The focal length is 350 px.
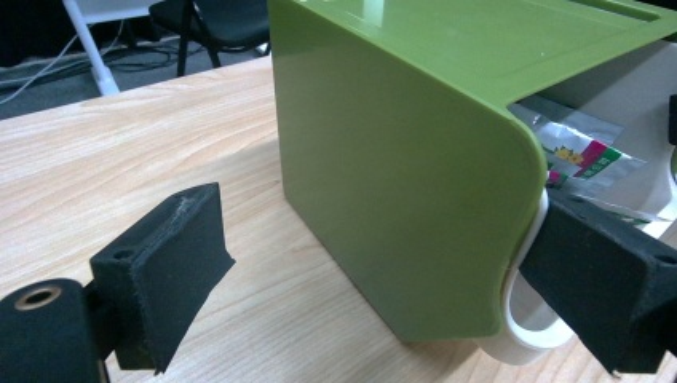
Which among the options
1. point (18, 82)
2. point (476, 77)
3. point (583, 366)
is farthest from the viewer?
point (18, 82)

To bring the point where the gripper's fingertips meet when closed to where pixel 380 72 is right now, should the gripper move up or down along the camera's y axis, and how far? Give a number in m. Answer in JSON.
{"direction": "up", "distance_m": 0.043}

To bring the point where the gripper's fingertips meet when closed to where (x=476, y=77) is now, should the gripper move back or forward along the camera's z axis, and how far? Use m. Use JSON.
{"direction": "back", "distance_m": 0.022}

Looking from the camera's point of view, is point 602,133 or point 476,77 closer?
point 476,77

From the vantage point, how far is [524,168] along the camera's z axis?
0.077m

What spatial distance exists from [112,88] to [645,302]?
5.821ft

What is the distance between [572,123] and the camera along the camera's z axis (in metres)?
0.174

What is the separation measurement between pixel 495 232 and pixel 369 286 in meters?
0.092

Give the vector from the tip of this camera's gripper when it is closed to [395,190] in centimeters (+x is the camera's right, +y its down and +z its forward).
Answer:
(1.0, -0.7, 1.0)

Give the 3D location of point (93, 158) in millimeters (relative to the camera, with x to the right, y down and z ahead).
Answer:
(-179, -24, 252)

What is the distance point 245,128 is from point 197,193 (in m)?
0.213

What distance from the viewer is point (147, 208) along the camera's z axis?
0.220 meters

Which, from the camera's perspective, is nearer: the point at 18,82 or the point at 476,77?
the point at 476,77

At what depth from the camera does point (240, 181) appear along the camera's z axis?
24.3cm

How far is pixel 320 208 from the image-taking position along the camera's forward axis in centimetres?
18.6

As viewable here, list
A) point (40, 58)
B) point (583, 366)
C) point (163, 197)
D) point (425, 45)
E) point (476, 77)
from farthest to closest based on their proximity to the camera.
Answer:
point (40, 58) → point (163, 197) → point (583, 366) → point (425, 45) → point (476, 77)

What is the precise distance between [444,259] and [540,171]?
0.047 meters

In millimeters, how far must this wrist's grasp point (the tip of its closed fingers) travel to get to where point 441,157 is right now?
29

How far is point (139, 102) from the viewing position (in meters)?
0.308

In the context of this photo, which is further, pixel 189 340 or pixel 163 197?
pixel 163 197

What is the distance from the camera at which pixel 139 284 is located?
6.1cm

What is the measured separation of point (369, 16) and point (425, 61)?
0.049m

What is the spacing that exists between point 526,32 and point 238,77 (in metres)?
0.288

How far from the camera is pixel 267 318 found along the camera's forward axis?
0.173 meters

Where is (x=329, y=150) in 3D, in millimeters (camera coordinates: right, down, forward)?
(-3, -18, 153)

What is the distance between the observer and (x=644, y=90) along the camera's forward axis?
0.510 ft

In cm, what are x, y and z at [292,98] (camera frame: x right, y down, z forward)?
(-2.1, -4.4, 16.5)
